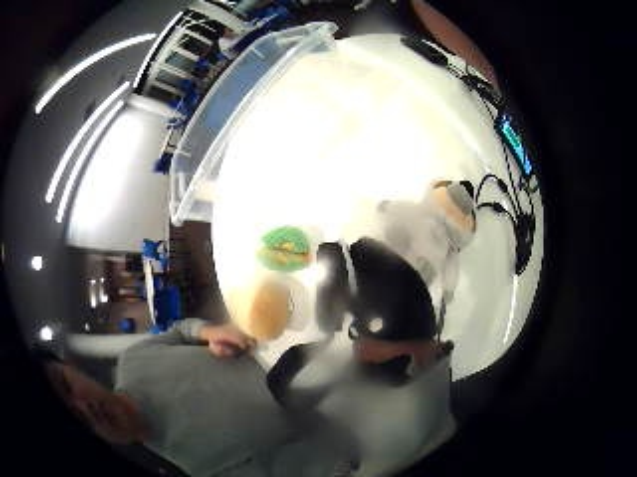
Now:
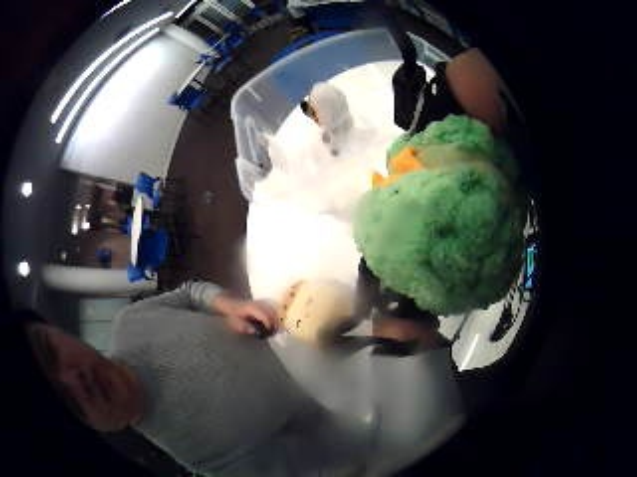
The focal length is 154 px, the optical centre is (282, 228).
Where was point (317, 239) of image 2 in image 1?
[252, 239]
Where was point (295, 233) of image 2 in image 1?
[239, 241]
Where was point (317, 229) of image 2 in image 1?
[250, 231]
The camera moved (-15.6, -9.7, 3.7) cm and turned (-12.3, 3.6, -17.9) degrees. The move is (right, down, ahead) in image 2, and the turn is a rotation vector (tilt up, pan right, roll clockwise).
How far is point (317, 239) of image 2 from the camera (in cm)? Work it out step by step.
Same point in image 1: (252, 239)
Lens distortion: small
Corrected for the turn = (252, 239) rotated by (12.3, -3.6, 17.9) degrees = (245, 195)
Disparity in x = 245 - 317 = -72 px
Pixels from centre = 245 - 282 = -37 px
Depth = (focal length · move right - pixels from centre · move ahead) / disparity = (154 · (-15.6) - (-37) · 3.7) / (-72) = (-2402.4 - (-136.9)) / (-72) = -2265.5 / (-72) = 31.5 cm
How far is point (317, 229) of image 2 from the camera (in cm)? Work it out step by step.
Same point in image 1: (250, 231)
Lens distortion: small
Corrected for the turn = (250, 231) rotated by (12.3, -3.6, 17.9) degrees = (245, 186)
Disparity in x = 245 - 317 = -72 px
Pixels from centre = 245 - 282 = -37 px
Depth = (focal length · move right - pixels from centre · move ahead) / disparity = (154 · (-15.6) - (-37) · 3.7) / (-72) = (-2402.4 - (-136.9)) / (-72) = -2265.5 / (-72) = 31.5 cm
